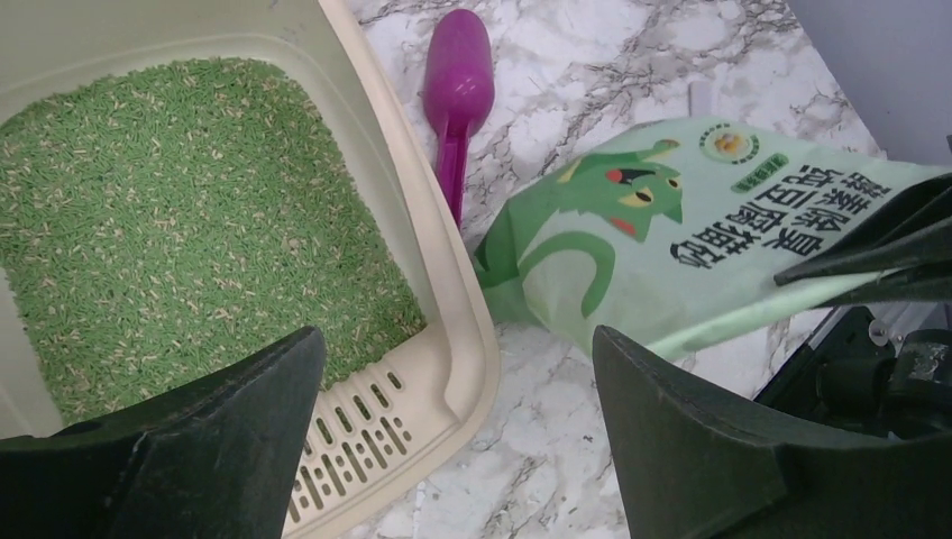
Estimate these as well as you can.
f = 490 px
Which is nearer the gripper: the scoop at (457, 79), or the litter box at (397, 416)?
litter box
